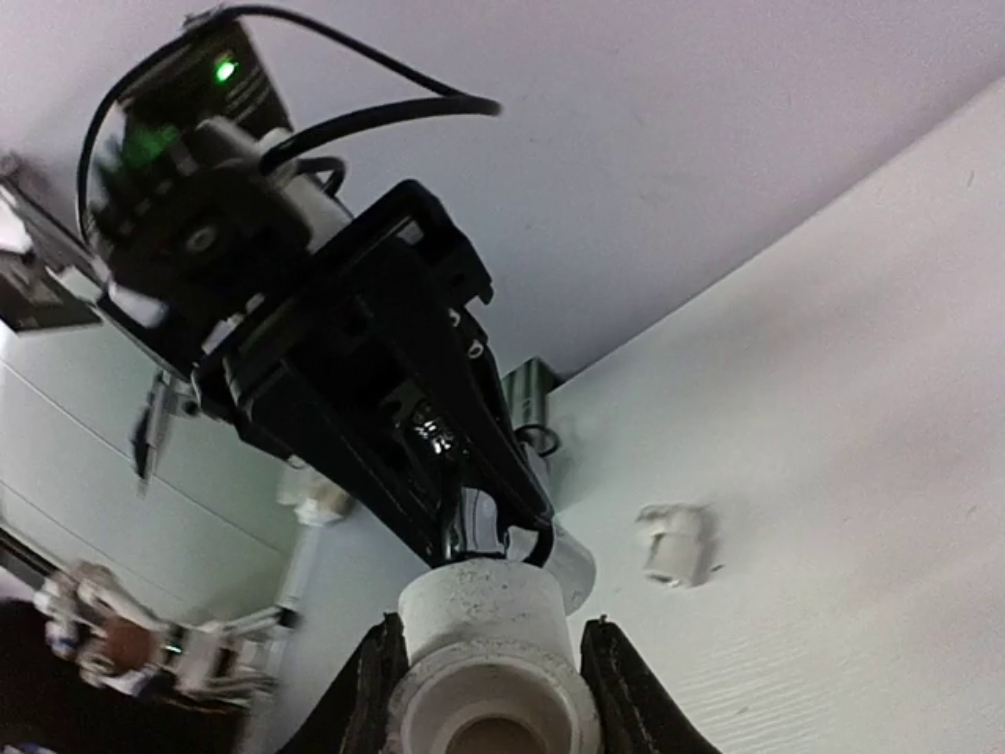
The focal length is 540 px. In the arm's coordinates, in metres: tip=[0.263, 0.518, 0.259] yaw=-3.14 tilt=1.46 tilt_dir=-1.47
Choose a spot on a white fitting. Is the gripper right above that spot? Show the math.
White fitting: at (493, 684)
Where the gripper would land: (503, 648)
Gap right in the image ≈ 0.006 m
Gap up in the image ≈ -0.012 m
Image right, in the arm's axes = (cos(yaw), sin(yaw)) = (cos(-3.14), sin(-3.14)) = (-1.000, -0.002)
Image up, in the arm's axes = (-sin(yaw), cos(yaw)) = (0.002, -1.000)
Move = gap right * image right + gap up * image up = 0.006 * (-1.000, -0.002) + (-0.012) * (0.002, -1.000) = (-0.006, 0.012) m
Target = tip + move = (0.263, 0.518) + (-0.006, 0.012) = (0.257, 0.530) m
Distance to move = sqrt((-0.006)^2 + 0.012^2) = 0.013 m
Lined up (within 0.02 m)? 0.013 < 0.02, so yes
